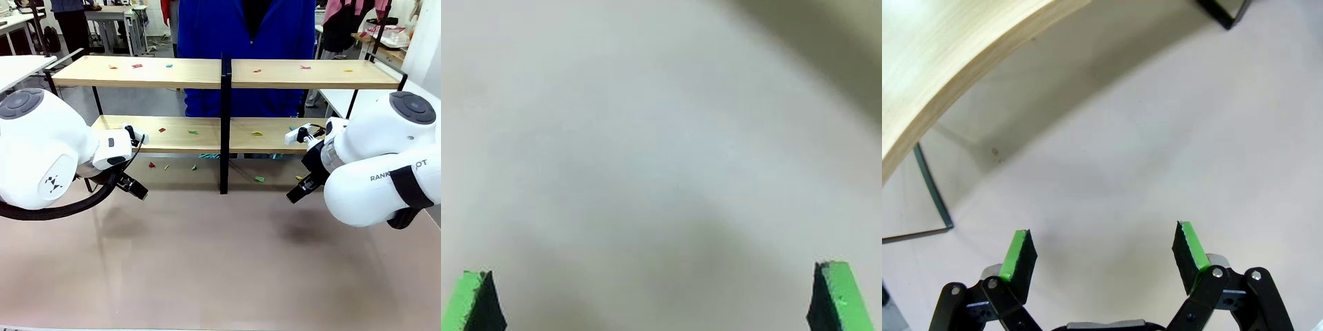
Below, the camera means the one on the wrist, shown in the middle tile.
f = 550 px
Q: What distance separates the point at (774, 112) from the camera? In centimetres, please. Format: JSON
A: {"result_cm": 25.4}
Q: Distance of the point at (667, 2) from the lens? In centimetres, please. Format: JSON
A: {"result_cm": 24.7}
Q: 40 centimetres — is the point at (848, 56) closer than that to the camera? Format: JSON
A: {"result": true}
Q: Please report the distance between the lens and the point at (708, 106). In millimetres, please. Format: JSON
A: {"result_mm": 249}
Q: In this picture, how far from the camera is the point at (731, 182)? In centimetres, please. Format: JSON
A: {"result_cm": 25.0}
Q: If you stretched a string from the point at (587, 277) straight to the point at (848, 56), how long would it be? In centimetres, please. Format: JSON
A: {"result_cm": 16.6}
